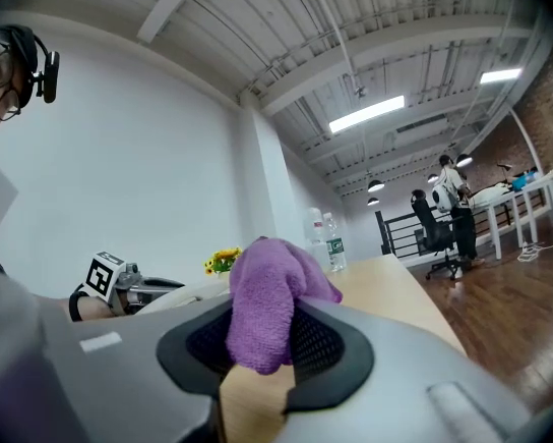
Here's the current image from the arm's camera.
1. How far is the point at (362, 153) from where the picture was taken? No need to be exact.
154 in
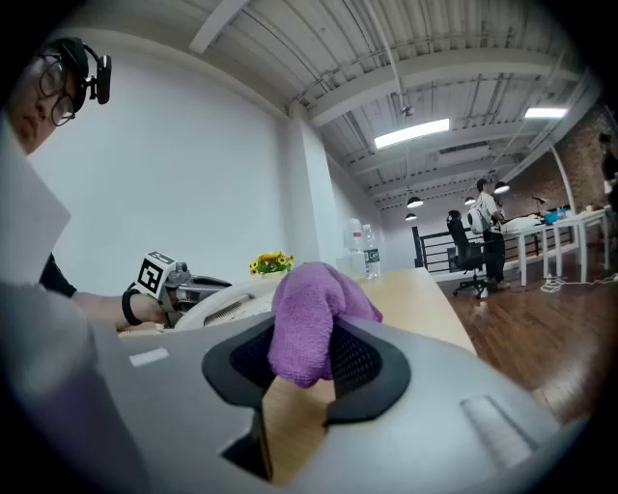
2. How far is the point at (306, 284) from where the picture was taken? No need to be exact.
3 in
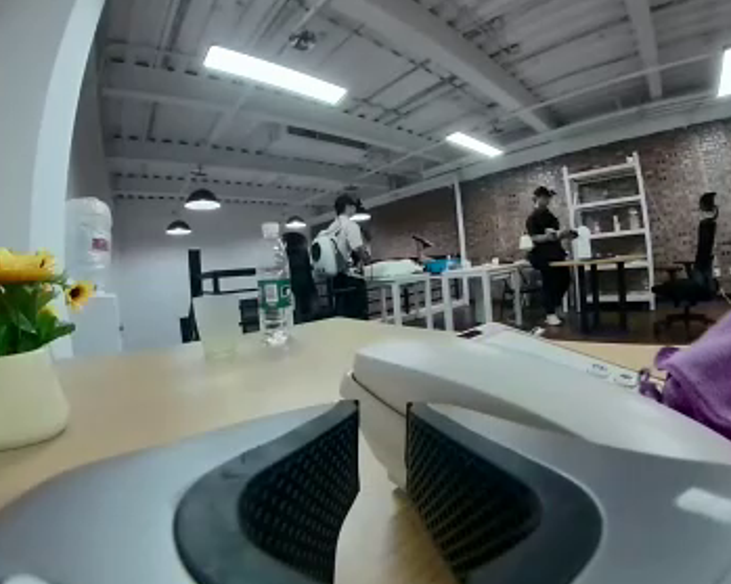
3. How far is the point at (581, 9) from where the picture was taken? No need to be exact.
72 in
